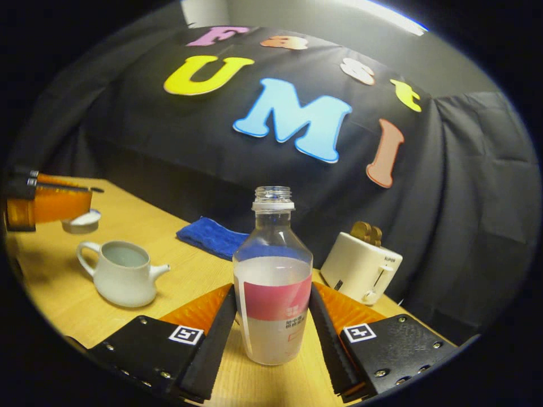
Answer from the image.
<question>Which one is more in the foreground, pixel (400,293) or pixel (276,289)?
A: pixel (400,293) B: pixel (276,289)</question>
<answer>B</answer>
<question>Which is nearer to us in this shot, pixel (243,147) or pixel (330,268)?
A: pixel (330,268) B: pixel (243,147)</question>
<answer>A</answer>
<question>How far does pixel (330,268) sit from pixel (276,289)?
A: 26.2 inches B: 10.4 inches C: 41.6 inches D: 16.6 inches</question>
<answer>D</answer>
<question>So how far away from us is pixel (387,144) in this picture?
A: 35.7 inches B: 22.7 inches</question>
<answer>B</answer>
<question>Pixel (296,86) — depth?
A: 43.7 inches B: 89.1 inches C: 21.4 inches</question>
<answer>C</answer>
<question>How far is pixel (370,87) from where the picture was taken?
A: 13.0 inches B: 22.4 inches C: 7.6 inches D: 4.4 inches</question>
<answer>B</answer>
